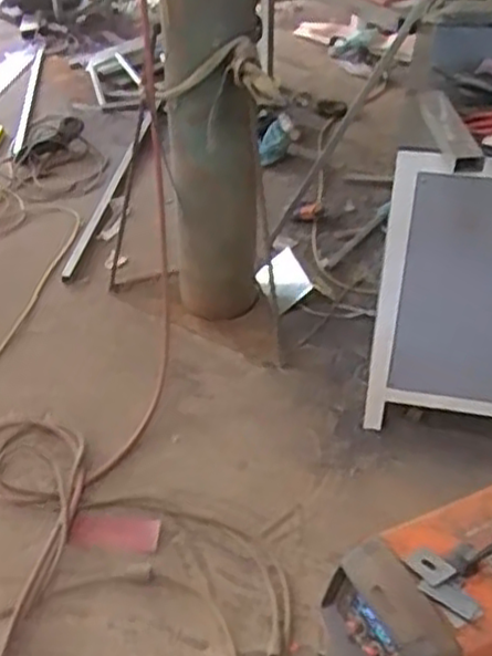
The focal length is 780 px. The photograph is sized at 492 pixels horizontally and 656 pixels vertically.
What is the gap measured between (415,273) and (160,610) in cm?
85.3

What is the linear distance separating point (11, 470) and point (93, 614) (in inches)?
16.89

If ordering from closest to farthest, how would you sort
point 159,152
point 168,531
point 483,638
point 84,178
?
point 483,638
point 168,531
point 159,152
point 84,178

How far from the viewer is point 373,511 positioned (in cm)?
164.5

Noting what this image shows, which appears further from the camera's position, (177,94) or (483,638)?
(177,94)

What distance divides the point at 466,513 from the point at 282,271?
4.097 feet

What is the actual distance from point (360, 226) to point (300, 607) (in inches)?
57.91

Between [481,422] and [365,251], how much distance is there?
2.810ft

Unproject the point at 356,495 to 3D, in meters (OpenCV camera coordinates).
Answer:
(0.239, 0.364, 1.727)

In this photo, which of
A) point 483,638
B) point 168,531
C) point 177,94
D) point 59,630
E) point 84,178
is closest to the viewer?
point 483,638

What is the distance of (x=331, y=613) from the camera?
1.272 meters

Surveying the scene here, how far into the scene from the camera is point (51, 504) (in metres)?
1.736

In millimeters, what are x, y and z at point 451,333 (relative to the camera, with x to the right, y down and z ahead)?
(437, 12, 1705)

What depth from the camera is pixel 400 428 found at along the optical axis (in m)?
1.964

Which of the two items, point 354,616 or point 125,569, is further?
point 125,569

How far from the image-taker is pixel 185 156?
194.4cm

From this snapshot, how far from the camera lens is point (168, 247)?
2.186 metres

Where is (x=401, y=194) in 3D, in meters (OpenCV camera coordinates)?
(0.303, -0.261, 1.552)

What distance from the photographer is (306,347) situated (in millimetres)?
2205

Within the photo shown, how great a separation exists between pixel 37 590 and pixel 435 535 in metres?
0.834

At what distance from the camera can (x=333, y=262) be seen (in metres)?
2.588

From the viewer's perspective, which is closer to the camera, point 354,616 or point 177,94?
point 354,616

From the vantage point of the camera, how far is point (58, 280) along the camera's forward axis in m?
2.494
